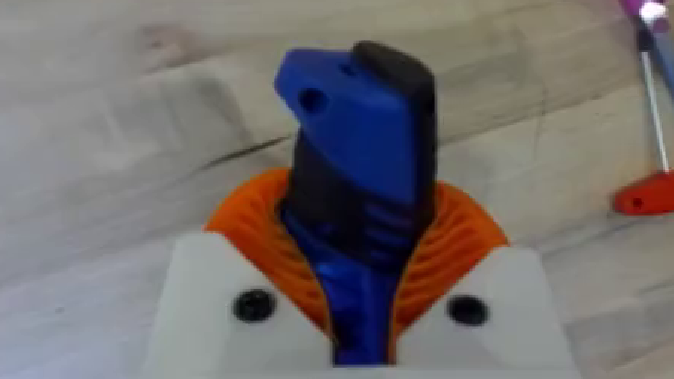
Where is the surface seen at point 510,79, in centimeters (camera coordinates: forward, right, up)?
(36.2, 11.5, 7.3)

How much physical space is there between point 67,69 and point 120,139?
4.8 cm

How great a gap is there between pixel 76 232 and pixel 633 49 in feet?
1.24

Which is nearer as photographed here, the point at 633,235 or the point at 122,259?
the point at 122,259

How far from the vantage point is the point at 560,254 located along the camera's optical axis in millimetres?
380

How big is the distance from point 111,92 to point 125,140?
0.094ft

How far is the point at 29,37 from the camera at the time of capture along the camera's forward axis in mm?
310

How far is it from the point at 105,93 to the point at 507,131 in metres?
0.25

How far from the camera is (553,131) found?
1.216 feet

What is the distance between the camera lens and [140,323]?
33.6 cm

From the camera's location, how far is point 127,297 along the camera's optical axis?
33.3cm

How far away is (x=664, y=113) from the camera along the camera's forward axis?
38.4 cm

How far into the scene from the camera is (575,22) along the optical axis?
36.6cm

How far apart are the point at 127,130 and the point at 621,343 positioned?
36.0 centimetres

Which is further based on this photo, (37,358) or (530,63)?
(530,63)

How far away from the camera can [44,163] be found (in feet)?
1.04

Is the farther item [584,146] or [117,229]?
[584,146]

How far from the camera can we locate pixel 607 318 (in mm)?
390

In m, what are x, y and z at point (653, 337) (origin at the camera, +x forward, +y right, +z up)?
(0.398, 0.227, -0.106)

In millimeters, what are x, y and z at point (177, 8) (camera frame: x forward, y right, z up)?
(321, -93, 106)

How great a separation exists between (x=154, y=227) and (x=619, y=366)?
330mm
